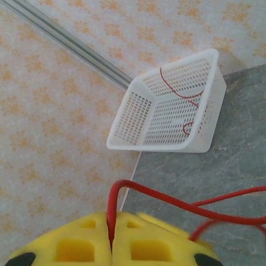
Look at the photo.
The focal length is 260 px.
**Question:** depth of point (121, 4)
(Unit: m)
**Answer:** Around 0.593 m.

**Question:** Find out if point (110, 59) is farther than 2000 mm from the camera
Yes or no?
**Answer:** no

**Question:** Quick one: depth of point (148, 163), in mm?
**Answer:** Around 769 mm.

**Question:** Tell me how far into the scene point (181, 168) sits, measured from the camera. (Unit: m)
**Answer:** 0.662 m from the camera.

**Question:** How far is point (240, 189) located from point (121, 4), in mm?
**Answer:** My estimate is 479 mm.

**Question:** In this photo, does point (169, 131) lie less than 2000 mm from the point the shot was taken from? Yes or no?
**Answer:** yes

